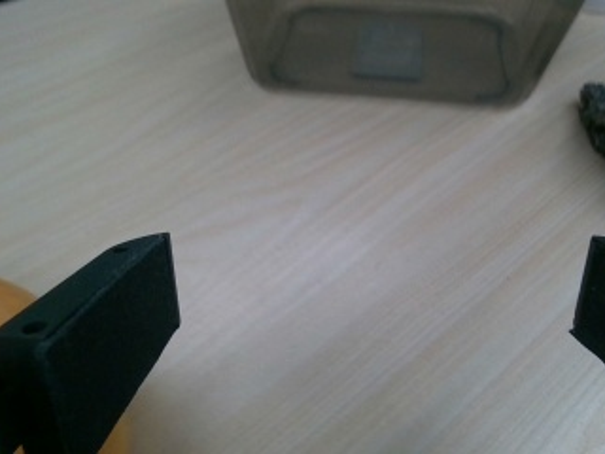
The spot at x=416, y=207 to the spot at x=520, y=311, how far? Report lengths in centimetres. ~7.5 centimetres.
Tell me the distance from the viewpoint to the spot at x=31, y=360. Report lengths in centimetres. ~5.7 centimetres.
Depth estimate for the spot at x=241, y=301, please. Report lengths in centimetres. ~20.2 centimetres.
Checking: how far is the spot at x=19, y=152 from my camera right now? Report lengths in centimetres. ~27.8 centimetres.
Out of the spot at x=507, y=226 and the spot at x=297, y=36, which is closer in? The spot at x=507, y=226.
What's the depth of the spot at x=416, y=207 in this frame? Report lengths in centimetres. ~22.5 centimetres.
